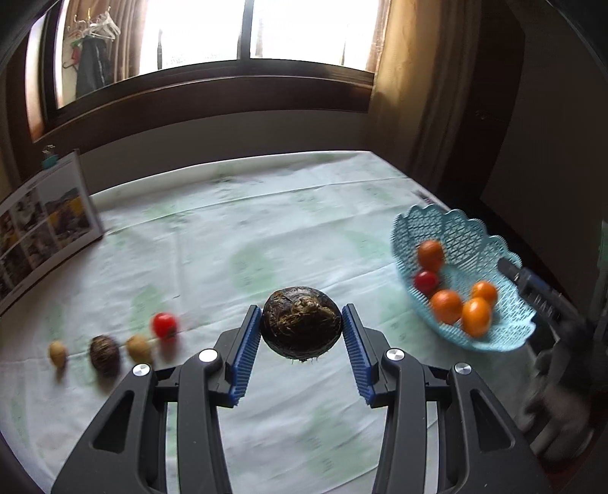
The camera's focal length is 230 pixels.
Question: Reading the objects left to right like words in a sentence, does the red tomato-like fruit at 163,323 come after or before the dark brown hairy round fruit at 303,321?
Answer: before

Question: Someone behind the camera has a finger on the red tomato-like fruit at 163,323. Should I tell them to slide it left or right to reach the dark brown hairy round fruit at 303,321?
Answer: right

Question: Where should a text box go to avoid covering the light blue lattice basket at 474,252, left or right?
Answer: left

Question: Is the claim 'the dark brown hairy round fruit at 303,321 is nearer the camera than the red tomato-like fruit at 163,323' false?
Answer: no

